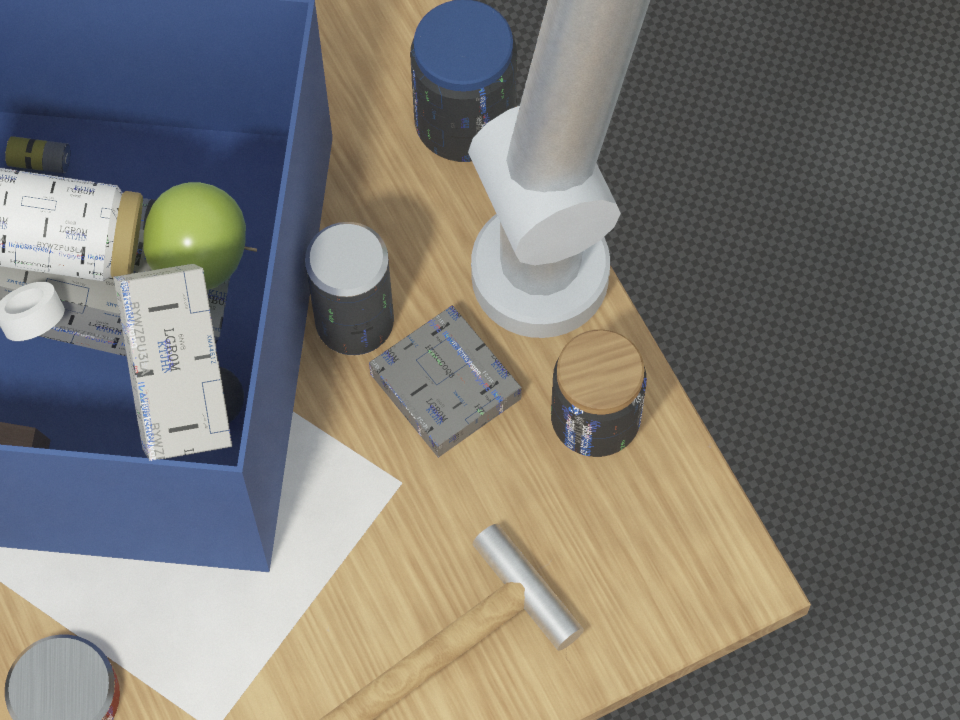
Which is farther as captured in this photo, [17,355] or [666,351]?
[666,351]

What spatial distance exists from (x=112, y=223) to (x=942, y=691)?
116.1 centimetres

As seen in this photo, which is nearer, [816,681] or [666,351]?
[816,681]

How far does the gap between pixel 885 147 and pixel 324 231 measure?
43.35 inches

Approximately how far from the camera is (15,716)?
1.769 m

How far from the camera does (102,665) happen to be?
178.4cm

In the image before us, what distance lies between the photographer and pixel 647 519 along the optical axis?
1867 mm

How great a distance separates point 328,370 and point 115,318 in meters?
0.207

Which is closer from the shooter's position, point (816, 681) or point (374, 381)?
point (374, 381)

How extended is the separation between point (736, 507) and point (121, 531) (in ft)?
1.614

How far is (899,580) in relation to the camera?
2.526 meters

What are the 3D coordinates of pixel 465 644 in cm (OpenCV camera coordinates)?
(-1.1, 22.2, 180.4)

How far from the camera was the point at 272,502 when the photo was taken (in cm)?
182.9

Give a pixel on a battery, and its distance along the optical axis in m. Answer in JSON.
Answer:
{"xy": [37, 154], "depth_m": 1.976}

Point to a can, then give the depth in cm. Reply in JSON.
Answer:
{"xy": [350, 288], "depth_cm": 181.8}

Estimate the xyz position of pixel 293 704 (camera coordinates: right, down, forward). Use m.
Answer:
(-0.146, 0.269, 1.806)

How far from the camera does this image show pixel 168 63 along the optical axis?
1.917m

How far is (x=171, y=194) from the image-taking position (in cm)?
176.1

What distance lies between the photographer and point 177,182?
199.2 centimetres
